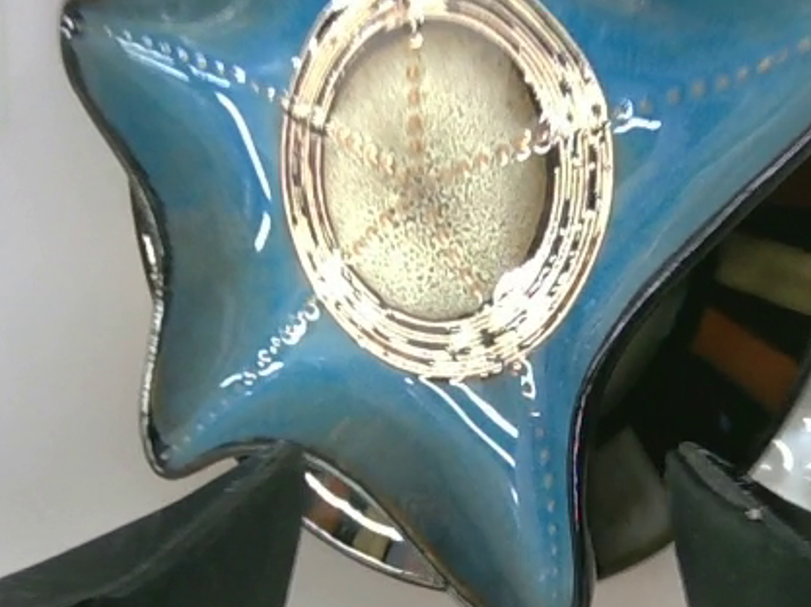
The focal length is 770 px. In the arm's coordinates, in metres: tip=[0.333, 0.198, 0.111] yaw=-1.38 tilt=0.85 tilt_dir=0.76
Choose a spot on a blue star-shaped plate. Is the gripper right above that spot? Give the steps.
Blue star-shaped plate: pixel (681, 71)
Spot straight below the gripper: (545, 426)
Gap right in the picture ≈ 0.029 m
Gap up in the picture ≈ 0.073 m
Picture right, in the arm's axes = (cos(yaw), sin(yaw)) = (cos(-1.38), sin(-1.38)) = (0.190, -0.982)
Picture up, in the arm's axes = (-sin(yaw), cos(yaw)) = (0.982, 0.190)
Move = gap right * picture right + gap up * picture up = 0.029 * (0.190, -0.982) + 0.073 * (0.982, 0.190) = (0.077, -0.015) m
New position = tip + move = (0.333, 0.198) + (0.077, -0.015) = (0.410, 0.183) m
Distance to move = sqrt(0.077^2 + (-0.015)^2) = 0.078 m
Lined up (within 0.02 m)? 0.078 >= 0.02, so no
